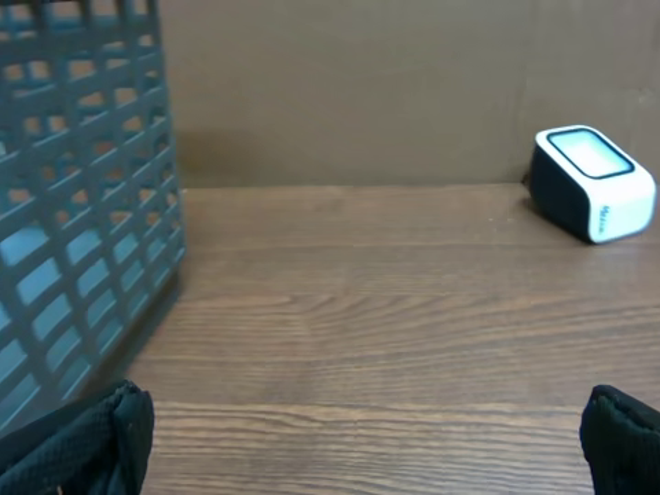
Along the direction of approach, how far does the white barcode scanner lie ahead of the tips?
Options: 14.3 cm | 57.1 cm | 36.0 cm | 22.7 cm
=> 36.0 cm
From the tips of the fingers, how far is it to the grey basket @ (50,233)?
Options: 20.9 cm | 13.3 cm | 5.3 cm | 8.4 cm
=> 20.9 cm
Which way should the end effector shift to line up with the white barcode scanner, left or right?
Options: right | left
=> right
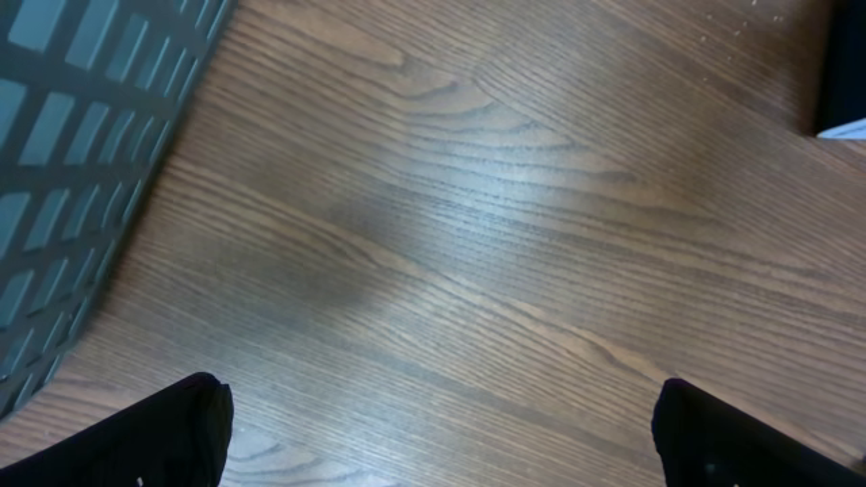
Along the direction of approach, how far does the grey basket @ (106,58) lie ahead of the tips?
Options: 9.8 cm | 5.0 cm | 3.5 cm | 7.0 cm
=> 9.8 cm
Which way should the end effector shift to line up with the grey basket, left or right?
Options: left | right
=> left
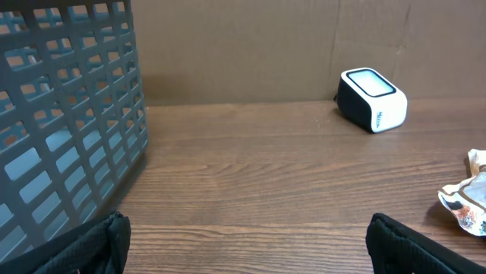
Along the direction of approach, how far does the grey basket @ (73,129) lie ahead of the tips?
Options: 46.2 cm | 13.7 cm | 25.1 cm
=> 13.7 cm
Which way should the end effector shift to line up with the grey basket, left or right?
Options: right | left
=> left
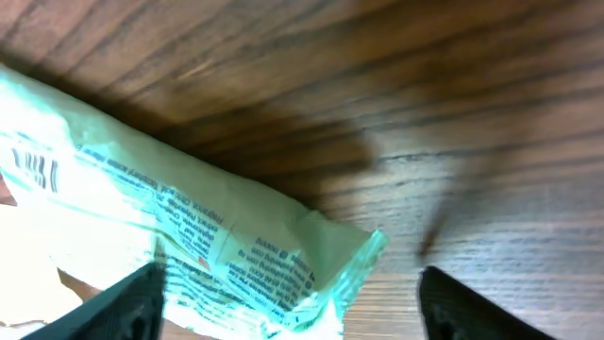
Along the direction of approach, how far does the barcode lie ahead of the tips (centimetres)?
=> 1.3 cm
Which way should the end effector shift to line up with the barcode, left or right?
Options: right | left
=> left
